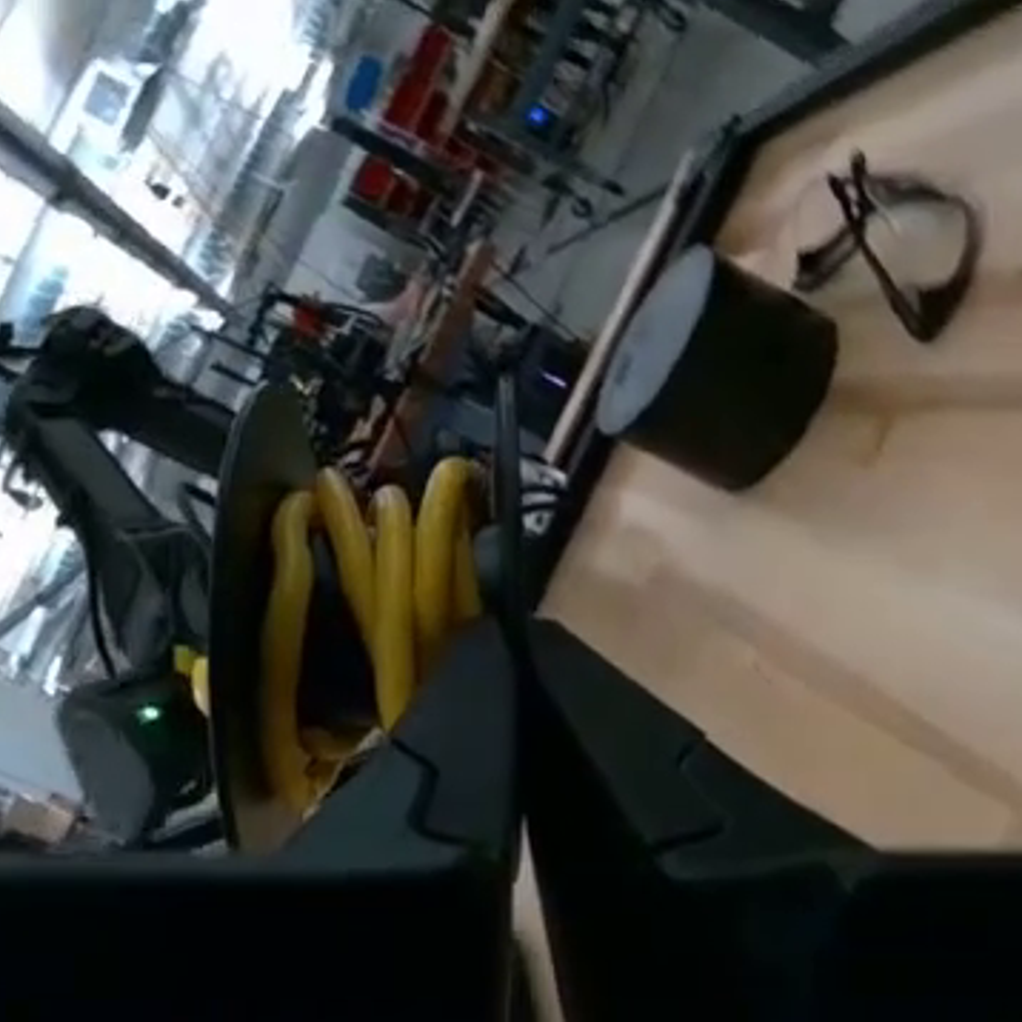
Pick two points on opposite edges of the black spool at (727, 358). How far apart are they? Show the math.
Real span ≈ 9.7 cm
Opposite edges: (673, 461), (768, 282)
Span in pixels = √((768 − 673)² + (461 − 282)²) = 203 px
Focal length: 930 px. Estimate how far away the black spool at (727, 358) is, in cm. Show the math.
Depth = focal length × real span ÷ span in pixels = 930 × 9.7 ÷ 203 = 44.4 cm
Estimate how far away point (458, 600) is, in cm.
11.5
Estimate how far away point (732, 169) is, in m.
0.678
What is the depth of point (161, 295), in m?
4.661
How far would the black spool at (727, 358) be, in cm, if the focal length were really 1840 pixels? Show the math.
Depth = focal length × real span ÷ span in pixels = 1840 × 9.7 ÷ 203 = 87.9 cm
